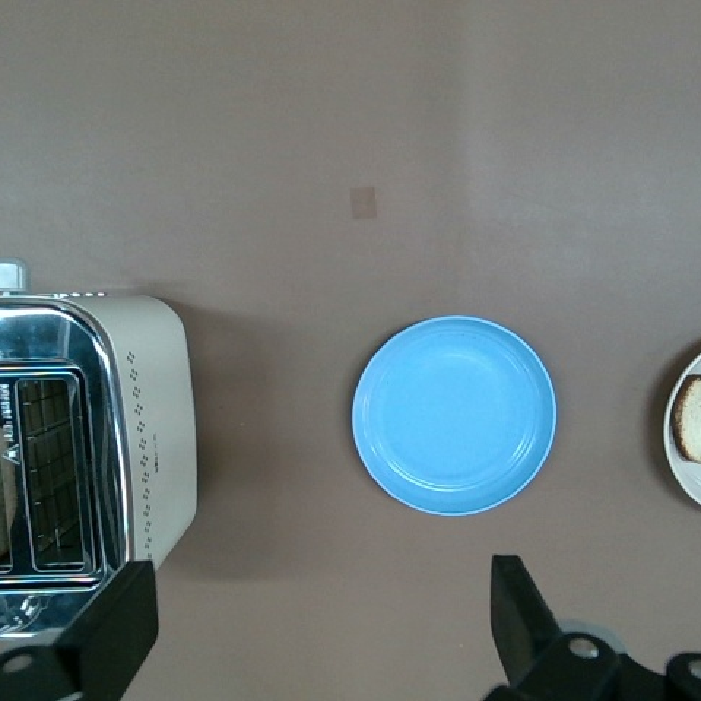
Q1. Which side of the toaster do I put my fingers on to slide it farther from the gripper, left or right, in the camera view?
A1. right

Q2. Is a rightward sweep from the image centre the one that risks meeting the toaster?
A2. no

